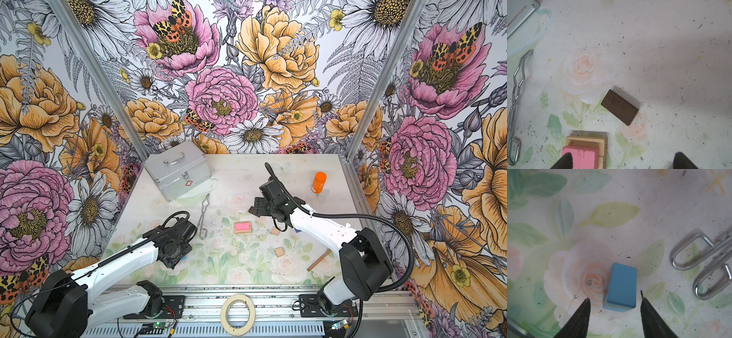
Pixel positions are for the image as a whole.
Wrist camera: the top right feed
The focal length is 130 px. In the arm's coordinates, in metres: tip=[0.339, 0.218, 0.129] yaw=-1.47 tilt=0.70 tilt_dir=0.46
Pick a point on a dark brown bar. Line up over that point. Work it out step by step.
Dark brown bar: at (619, 109)
Where the gripper would land: (642, 133)
Gap right in the image ≈ -0.034 m
Gap up in the image ≈ 0.037 m
Image right, in the arm's axes = (cos(yaw), sin(yaw)) = (cos(-1.47), sin(-1.47)) = (0.101, -0.995)
Image up, in the arm's axes = (-sin(yaw), cos(yaw)) = (0.995, 0.101)
Move = gap right × image right + gap up × image up = -0.034 × (0.101, -0.995) + 0.037 × (0.995, 0.101) = (0.033, 0.038) m
Goal = tip + move = (0.339, 0.218) + (0.033, 0.038) = (0.372, 0.256) m
Distance to move = √(0.033² + 0.038²) = 0.050 m
Lined up already (within 0.02 m)? 0.050 ≥ 0.02, so no
